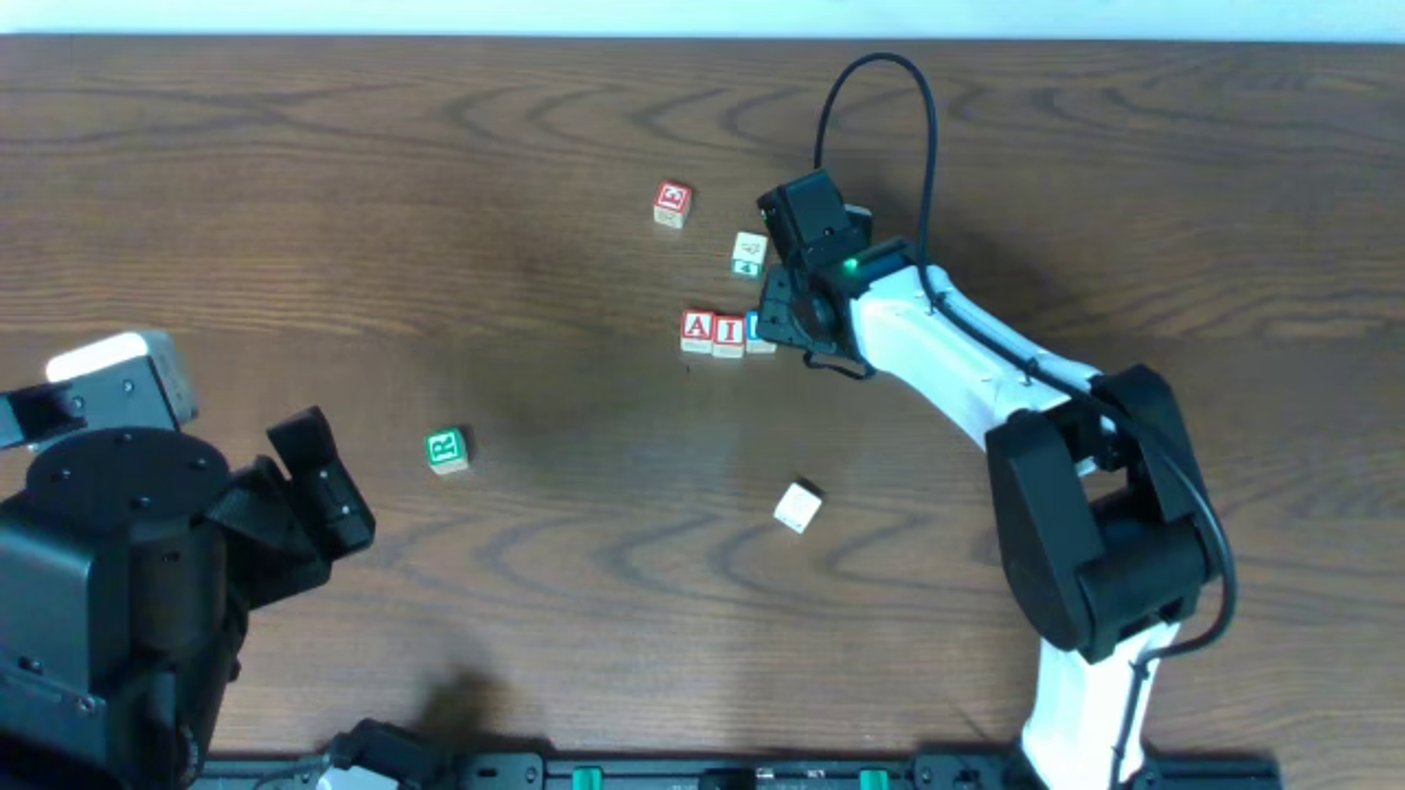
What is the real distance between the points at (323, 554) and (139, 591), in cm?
13.8
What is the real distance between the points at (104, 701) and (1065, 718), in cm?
51.8
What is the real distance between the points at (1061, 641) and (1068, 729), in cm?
13.3
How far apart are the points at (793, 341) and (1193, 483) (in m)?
0.398
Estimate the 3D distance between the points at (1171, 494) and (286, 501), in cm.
41.5
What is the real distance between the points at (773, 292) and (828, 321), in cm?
17.8
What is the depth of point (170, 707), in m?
0.329
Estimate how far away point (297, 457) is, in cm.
44.3
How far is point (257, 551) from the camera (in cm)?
43.1
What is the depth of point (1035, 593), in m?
0.521
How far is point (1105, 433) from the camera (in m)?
0.525
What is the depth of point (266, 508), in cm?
42.2
